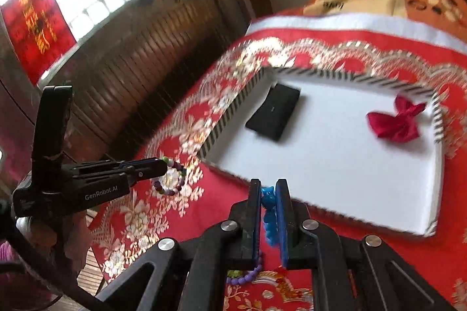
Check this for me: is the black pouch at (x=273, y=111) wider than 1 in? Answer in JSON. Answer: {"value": true}
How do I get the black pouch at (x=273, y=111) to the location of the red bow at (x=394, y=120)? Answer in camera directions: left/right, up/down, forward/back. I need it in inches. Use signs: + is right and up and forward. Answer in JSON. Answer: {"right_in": 6.7, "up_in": -0.6, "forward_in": -2.9}
